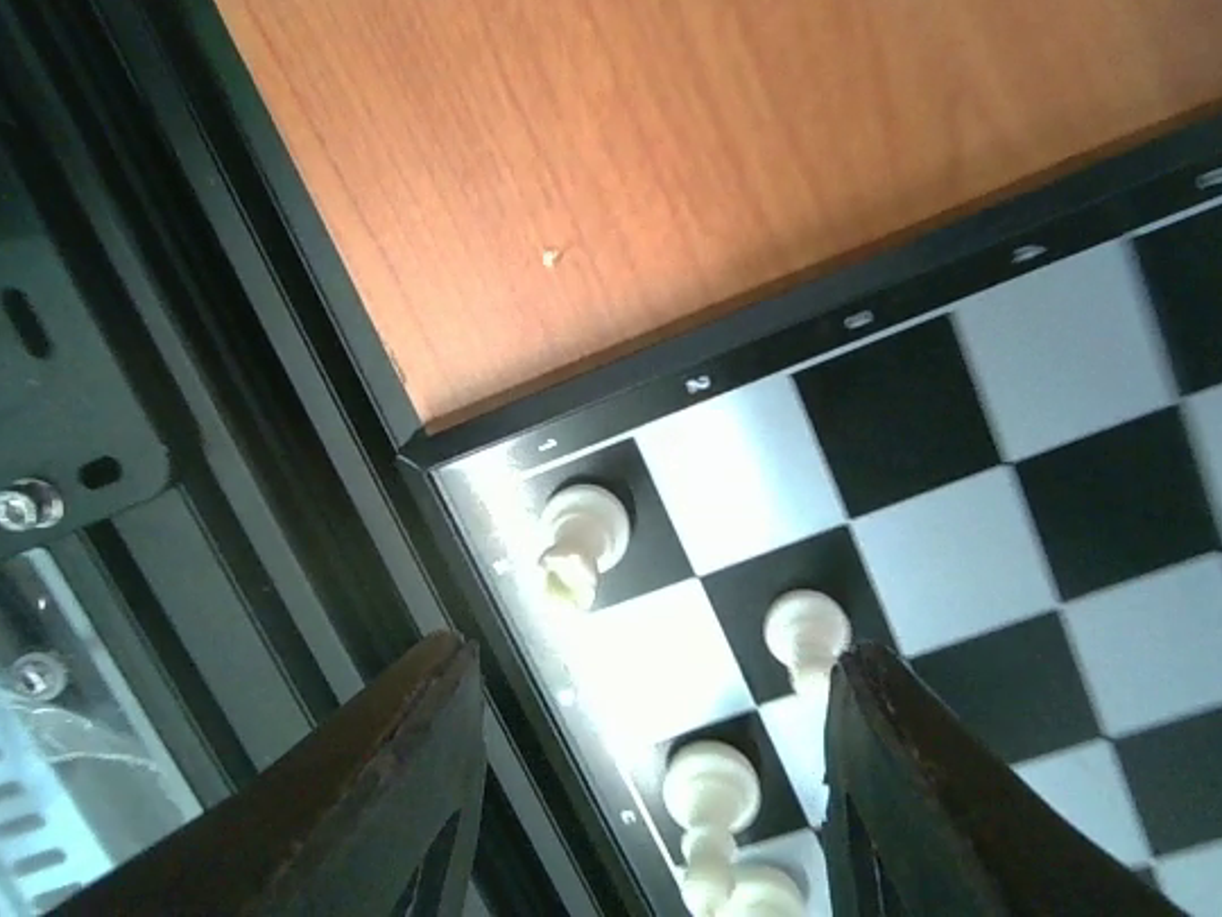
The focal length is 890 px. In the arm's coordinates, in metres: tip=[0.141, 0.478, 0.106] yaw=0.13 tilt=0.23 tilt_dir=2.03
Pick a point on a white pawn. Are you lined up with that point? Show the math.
White pawn: at (804, 628)
Spot straight below the gripper: (696, 458)
Error right in the picture ≈ 0.021 m
Error up in the picture ≈ -0.031 m
Picture right, in the arm's axes = (cos(yaw), sin(yaw)) = (cos(0.13), sin(0.13)) = (0.992, 0.130)
Picture up, in the arm's axes = (-sin(yaw), cos(yaw)) = (-0.130, 0.992)
Move = error right × picture right + error up × picture up = 0.021 × (0.992, 0.130) + (-0.031) × (-0.130, 0.992) = (0.025, -0.028) m
Goal = tip + move = (0.141, 0.478) + (0.025, -0.028) = (0.166, 0.450) m
Length of the move = √(0.025² + (-0.028)²) = 0.038 m
Lined up (within 0.02 m)? 0.038 ≥ 0.02, so no
